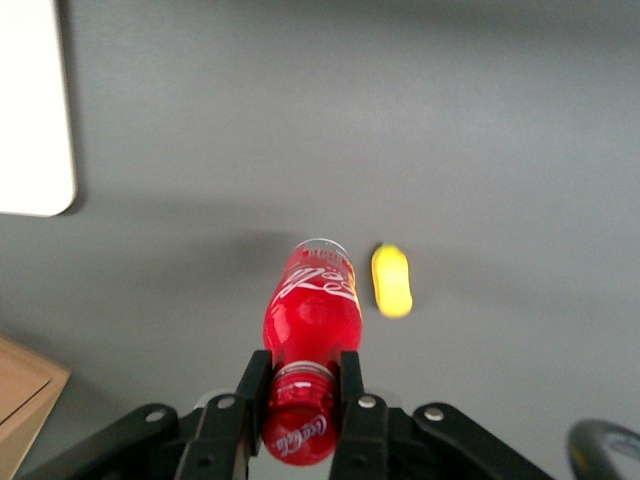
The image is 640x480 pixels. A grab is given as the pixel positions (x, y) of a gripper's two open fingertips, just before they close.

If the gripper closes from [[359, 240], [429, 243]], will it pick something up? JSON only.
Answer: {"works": false, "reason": "slips"}

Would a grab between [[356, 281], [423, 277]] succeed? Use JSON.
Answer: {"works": true}

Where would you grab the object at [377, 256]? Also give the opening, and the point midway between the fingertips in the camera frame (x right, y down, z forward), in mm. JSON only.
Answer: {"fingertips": [[365, 280], [413, 274]], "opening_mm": 57, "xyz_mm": [76, 44, 455]}

